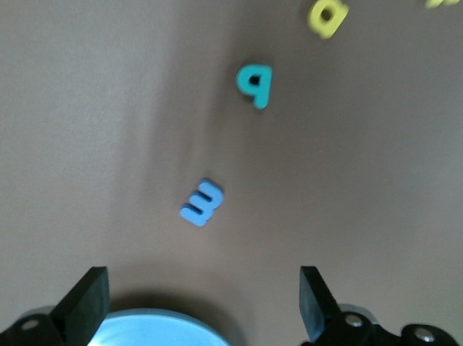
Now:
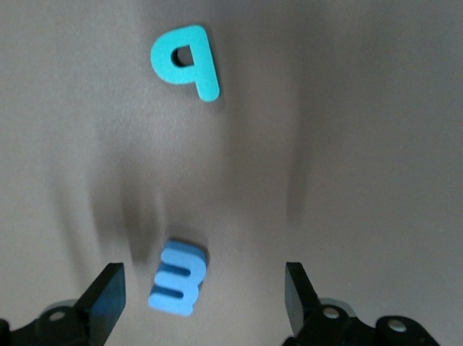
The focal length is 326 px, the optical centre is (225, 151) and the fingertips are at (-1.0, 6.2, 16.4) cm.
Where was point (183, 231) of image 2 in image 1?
[214, 176]
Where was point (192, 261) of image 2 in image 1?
[215, 194]
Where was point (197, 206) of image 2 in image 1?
[227, 164]
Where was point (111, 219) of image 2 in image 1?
[166, 154]
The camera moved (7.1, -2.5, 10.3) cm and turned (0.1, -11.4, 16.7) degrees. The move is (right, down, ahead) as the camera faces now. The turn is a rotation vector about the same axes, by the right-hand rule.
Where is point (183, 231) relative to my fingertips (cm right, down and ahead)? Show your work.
Same point in image 1: (214, 176)
Lens distortion: small
With the camera's turn undone = (214, 176) rotated by (-0.1, 11.4, -16.7) degrees = (286, 170)
Disparity in x = 286 - 183 = 103 px
Pixels from centre = 286 - 225 = 61 px
Depth = (focal length * move right - pixels from centre * move ahead) / disparity = (326 * 7.1 - 61 * 10.3) / 103 = (2314.6 - 628.3) / 103 = 1686.3 / 103 = 16.4 cm
Right of the camera = (x - centre x) * depth / focal length = (183 - 225) * 16.4 / 326 = -2.1 cm
Down from the camera = (y - centre y) * depth / focal length = (231 - 151) * 16.4 / 326 = 4.0 cm
Offset = (right, down, depth) - fingertips = (-2.1, 4.0, 16.4) - (-1.0, 6.2, 16.4) = (-1.1, -2.2, 0.0) cm
Is that point where the fingertips would close? no
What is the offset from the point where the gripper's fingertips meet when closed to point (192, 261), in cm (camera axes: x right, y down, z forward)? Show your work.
Same point in image 1: (215, 194)
Lens distortion: small
With the camera's turn undone = (215, 194) rotated by (-0.1, 11.4, -16.7) degrees = (293, 187)
Disparity in x = 293 - 192 = 101 px
Pixels from centre = 293 - 225 = 68 px
Depth = (focal length * move right - pixels from centre * move ahead) / disparity = (326 * 7.1 - 68 * 10.3) / 101 = (2314.6 - 700.4) / 101 = 1614.2 / 101 = 16.0 cm
Right of the camera = (x - centre x) * depth / focal length = (192 - 225) * 16.0 / 326 = -1.6 cm
Down from the camera = (y - centre y) * depth / focal length = (261 - 151) * 16.0 / 326 = 5.4 cm
Offset = (right, down, depth) - fingertips = (-1.6, 5.4, 16.0) - (-1.0, 6.2, 16.4) = (-0.6, -0.8, -0.4) cm
Is that point where the fingertips would close? yes
